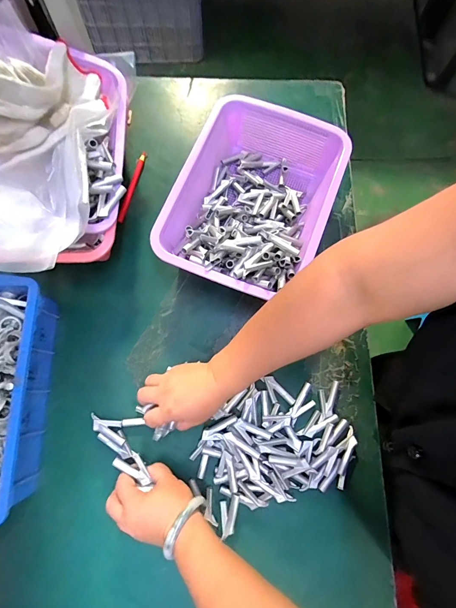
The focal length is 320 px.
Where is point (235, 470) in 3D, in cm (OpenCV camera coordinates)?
(1.0, 22.2, 41.8)

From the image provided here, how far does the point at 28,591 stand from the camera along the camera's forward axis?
39.4 centimetres

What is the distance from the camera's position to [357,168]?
1346mm

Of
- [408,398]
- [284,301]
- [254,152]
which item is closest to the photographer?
[408,398]

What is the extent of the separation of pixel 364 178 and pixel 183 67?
0.96 m

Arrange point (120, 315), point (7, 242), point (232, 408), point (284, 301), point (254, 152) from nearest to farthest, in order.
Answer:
1. point (284, 301)
2. point (7, 242)
3. point (232, 408)
4. point (120, 315)
5. point (254, 152)

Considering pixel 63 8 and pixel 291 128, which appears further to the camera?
pixel 291 128

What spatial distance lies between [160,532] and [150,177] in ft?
1.71

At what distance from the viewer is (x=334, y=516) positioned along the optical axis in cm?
42.2

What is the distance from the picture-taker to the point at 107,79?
46.8cm

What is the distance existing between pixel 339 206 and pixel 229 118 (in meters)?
0.23

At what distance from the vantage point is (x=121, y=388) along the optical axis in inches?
18.30

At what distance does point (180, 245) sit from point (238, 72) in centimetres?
144.6

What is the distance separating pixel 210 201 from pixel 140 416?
346 mm

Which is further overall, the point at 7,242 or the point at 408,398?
the point at 7,242

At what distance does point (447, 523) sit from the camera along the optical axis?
0.619ft

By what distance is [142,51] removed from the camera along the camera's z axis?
1390 millimetres

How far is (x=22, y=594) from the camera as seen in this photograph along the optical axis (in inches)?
15.48

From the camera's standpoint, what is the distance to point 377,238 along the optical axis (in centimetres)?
26.8

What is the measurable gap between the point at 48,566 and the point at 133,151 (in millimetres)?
621

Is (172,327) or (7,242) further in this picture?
(172,327)

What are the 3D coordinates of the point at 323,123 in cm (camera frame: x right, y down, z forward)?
(14.4, -27.1, 48.5)

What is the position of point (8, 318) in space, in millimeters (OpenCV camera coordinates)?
(-291, 19, 425)
